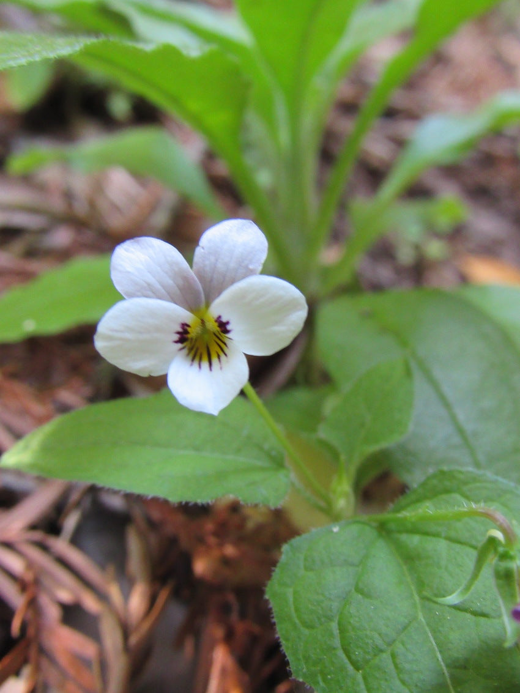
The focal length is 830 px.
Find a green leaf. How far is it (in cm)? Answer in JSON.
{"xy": [133, 157], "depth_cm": 13.0}
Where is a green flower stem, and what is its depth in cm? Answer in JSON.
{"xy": [286, 446], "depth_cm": 7.7}
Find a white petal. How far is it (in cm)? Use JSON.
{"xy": [141, 334], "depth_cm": 6.7}
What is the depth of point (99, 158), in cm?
13.1
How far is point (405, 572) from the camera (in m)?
0.07
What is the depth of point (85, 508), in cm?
9.5
